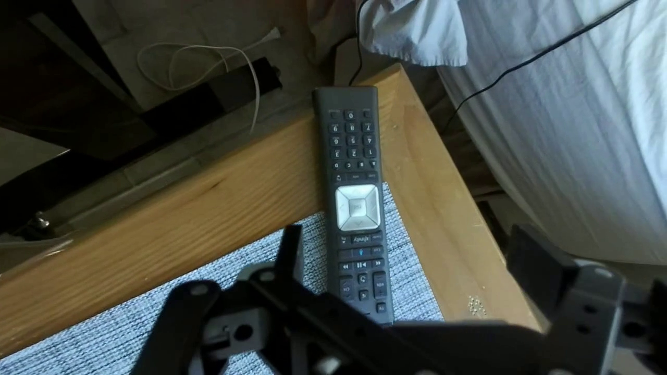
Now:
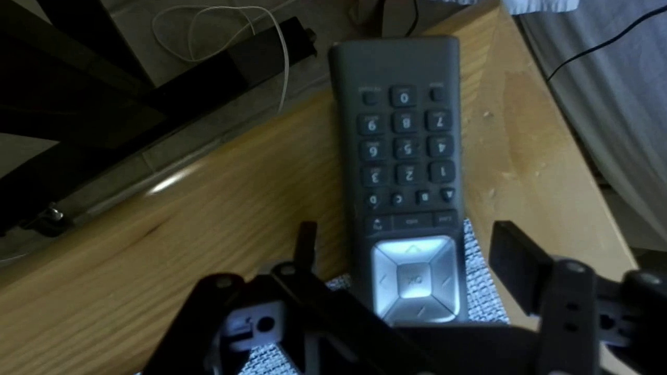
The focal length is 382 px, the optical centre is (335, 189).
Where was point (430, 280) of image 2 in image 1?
[365, 207]
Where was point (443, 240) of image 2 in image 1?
[371, 187]
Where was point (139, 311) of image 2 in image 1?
[207, 230]
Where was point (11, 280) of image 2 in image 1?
[136, 212]
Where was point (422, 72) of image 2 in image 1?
[359, 103]
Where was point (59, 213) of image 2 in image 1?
[45, 222]
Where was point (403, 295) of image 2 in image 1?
[352, 215]
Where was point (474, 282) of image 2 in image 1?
[391, 218]
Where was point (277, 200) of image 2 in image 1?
[283, 170]
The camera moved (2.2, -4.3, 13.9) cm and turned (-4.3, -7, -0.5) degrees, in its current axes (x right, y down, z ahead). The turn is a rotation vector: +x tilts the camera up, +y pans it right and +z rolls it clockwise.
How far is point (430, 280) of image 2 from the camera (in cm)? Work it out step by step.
Match in image 1: (365, 207)
Lens distortion: small
Corrected for the turn = (365, 207) rotated by (4.3, 7, 0.5) degrees = (413, 179)
Parallax in y = 179 - 280 = -101 px
Pixels from centre = 179 - 189 = -10 px
Depth = (focal length * move down - pixels from centre * move ahead) / parallax = (382 * (-4.3) - (-10) * 13.9) / (-101) = (-1642.6 - (-139)) / (-101) = -1503.6 / (-101) = 14.9 cm
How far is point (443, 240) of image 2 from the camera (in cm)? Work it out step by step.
Match in image 1: (371, 187)
Lens distortion: small
Corrected for the turn = (371, 187) rotated by (4.3, 7, 0.5) degrees = (419, 158)
Parallax in y = 158 - 240 = -82 px
Pixels from centre = 158 - 189 = -31 px
Depth = (focal length * move down - pixels from centre * move ahead) / parallax = (382 * (-4.3) - (-31) * 13.9) / (-82) = (-1642.6 - (-430.9)) / (-82) = -1211.7 / (-82) = 14.8 cm
